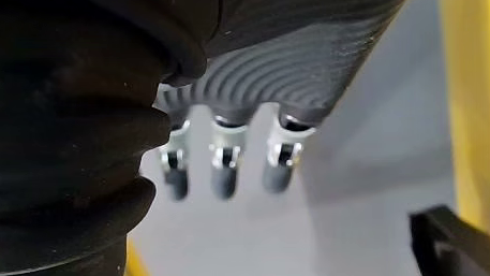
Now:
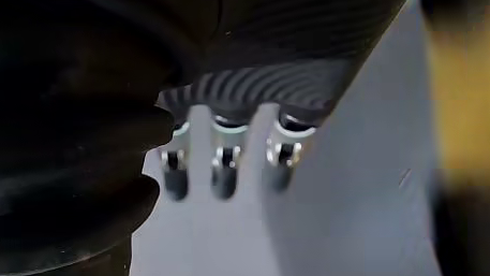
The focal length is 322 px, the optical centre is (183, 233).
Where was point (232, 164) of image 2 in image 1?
on the gripper
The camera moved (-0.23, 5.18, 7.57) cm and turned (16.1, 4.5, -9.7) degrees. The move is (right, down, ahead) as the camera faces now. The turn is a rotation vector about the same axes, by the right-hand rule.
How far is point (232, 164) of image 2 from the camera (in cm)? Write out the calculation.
In image 1: it moves with the camera, so can't triangulate
Estimated depth ≈ 20.0 cm
